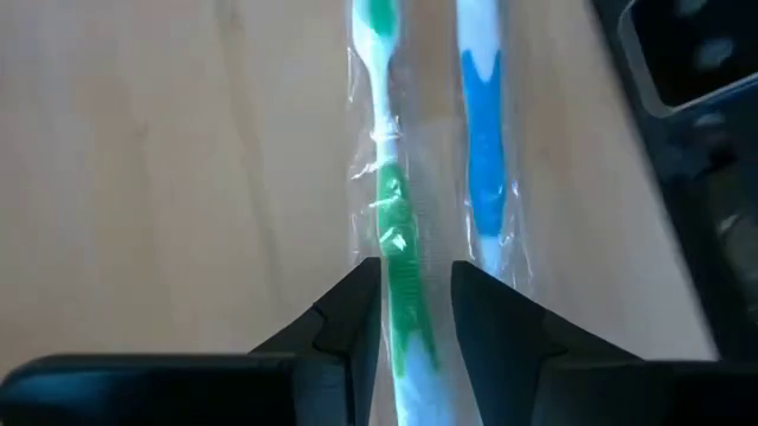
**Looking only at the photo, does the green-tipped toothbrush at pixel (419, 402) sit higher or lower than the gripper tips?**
lower

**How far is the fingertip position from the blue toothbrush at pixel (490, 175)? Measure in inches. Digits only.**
1.6

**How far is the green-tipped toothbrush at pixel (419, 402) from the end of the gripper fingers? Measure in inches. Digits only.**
1.3

